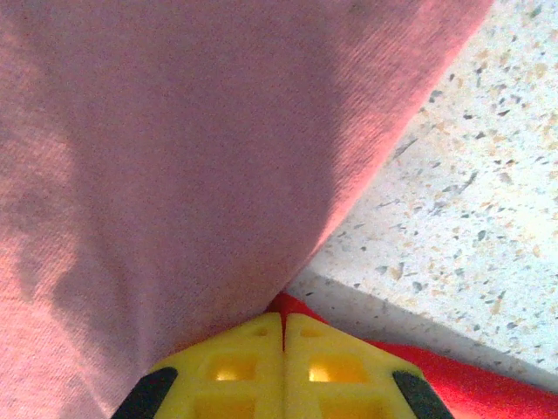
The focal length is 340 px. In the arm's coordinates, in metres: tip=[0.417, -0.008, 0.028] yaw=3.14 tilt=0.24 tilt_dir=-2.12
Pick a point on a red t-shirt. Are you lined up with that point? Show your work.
Red t-shirt: pixel (488, 388)
Going straight down, the gripper lands at: (278, 306)
Error right in the image ≈ 0.074 m
Error up in the image ≈ -0.036 m
Image right, in the arm's axes = (cos(yaw), sin(yaw)) = (cos(3.14), sin(3.14)) = (-1.000, 0.002)
Image up, in the arm's axes = (-sin(yaw), cos(yaw)) = (-0.002, -1.000)
Move = error right × image right + error up × image up = 0.074 × (-1.000, 0.002) + (-0.036) × (-0.002, -1.000) = (-0.074, 0.036) m
Target = tip + move = (0.417, -0.008) + (-0.074, 0.036) = (0.343, 0.028) m
Length of the move = √((-0.074)² + 0.036²) = 0.082 m
Lined up (within 0.02 m)? 0.082 ≥ 0.02, so no
